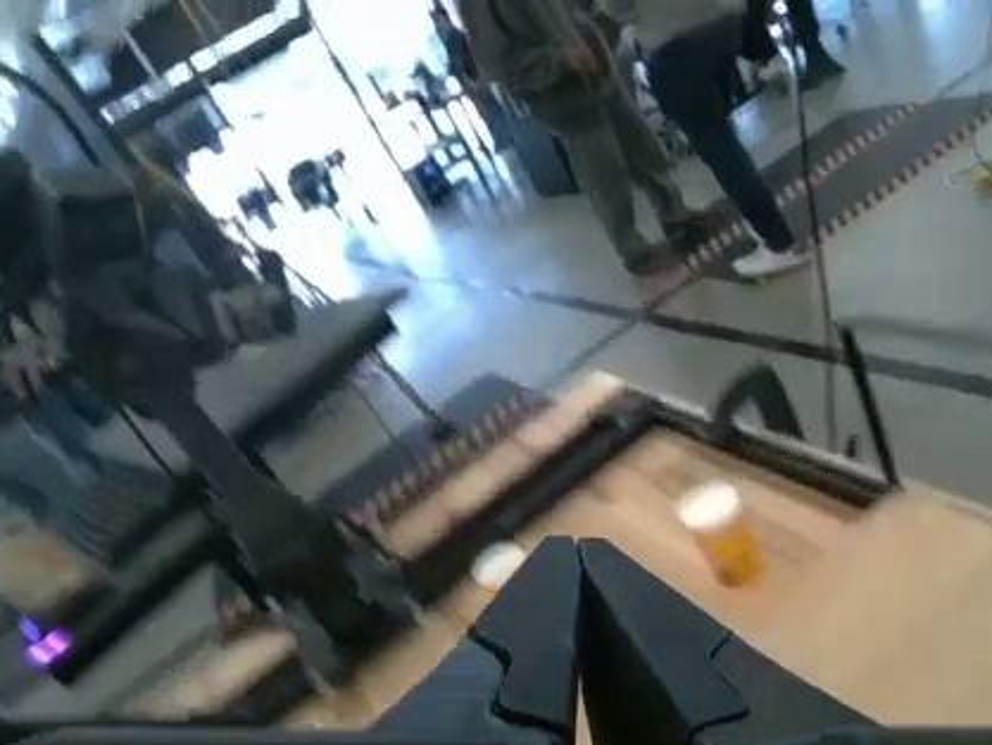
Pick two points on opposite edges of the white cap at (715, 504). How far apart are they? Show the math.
True span ≈ 4.3 cm
Endpoints: (684, 520), (737, 494)
Span in the image = √((737 - 684)² + (520 - 494)²) = 59 px
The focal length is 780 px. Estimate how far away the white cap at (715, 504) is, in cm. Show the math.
Depth = focal length · true span / span in the image = 780 · 4.3 / 59 = 56.8 cm
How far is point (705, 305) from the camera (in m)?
2.988
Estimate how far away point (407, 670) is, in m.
0.688
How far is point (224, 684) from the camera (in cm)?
80.1
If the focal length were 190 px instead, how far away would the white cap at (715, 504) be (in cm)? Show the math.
Depth = focal length · true span / span in the image = 190 · 4.3 / 59 = 13.8 cm
